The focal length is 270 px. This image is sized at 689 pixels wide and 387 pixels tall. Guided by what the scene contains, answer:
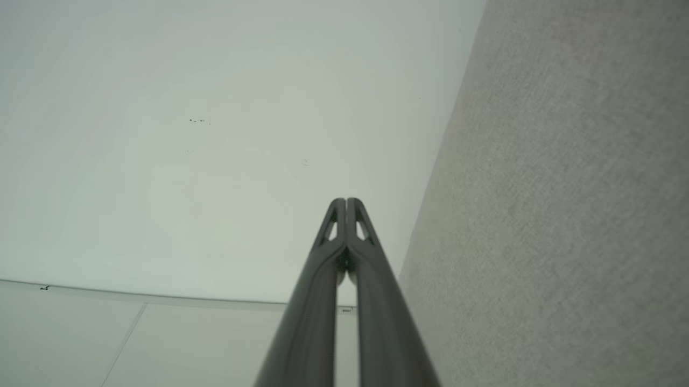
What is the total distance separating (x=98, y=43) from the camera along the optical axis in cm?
51.7

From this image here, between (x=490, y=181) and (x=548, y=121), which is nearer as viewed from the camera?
(x=548, y=121)

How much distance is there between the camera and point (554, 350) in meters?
0.164

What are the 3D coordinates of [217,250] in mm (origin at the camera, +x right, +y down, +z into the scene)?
(-412, 196, 857)

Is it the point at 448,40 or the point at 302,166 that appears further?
the point at 302,166

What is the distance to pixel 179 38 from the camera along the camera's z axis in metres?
0.507

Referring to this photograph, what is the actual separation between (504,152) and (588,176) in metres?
0.084

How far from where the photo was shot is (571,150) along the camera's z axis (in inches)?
6.36

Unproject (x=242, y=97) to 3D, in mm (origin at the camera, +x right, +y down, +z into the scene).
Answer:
(-217, -201, 566)

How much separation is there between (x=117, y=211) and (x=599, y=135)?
102.4 cm

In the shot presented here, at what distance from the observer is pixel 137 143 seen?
2.110ft

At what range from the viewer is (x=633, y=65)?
0.414 feet

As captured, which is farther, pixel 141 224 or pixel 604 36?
pixel 141 224

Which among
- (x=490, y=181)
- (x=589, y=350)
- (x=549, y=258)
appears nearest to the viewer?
(x=589, y=350)

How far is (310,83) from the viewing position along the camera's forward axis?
540 millimetres

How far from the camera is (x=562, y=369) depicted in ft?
0.515

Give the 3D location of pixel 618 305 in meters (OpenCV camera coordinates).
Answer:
(0.142, 0.060, 0.129)

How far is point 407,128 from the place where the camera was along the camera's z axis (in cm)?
58.3

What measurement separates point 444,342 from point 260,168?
0.540m

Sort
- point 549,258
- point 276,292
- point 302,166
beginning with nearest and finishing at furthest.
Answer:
point 549,258 → point 302,166 → point 276,292

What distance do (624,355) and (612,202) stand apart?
0.257ft

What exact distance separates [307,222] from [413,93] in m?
0.445

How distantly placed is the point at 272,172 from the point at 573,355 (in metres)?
0.630
